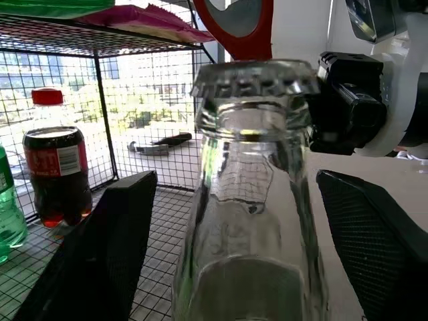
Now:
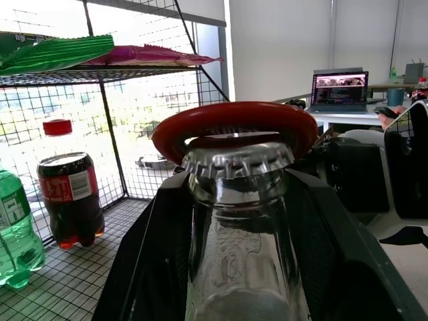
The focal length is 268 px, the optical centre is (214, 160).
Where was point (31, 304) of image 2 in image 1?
[10, 281]
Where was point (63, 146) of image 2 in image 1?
[53, 120]
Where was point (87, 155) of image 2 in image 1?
[78, 130]
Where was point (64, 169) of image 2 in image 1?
[52, 142]
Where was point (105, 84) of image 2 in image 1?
[100, 60]
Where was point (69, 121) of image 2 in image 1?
[60, 93]
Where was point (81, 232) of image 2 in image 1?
[66, 210]
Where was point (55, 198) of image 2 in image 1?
[41, 172]
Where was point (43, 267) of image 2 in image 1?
[25, 244]
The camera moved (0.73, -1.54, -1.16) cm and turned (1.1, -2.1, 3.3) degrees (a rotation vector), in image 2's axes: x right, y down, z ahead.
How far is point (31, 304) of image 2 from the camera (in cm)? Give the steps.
Same point in image 1: (10, 281)
Lens distortion: small
With the camera's turn undone = (10, 281) rotated by (-1.1, 2.1, -3.3) degrees = (31, 295)
Disparity in y = 295 − 304 = -9 px, too small to triangulate
Depth ≈ 25.7 cm
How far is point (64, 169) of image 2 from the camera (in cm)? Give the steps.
Same point in image 1: (52, 142)
Lens distortion: small
With the camera's turn undone = (52, 142) rotated by (-1.1, 2.1, -3.3) degrees = (65, 156)
Disparity in y = 156 − 169 = -13 px
Pixels from centre = 156 − 160 = -4 px
Depth = (focal length × move down − pixels from centre × move ahead) ÷ disparity = (268 × (-1.54) − (-4) × (-1.16)) ÷ (-13) = (-412.72 − 4.64) ÷ (-13) = -417.36 ÷ (-13) = 32.1 cm
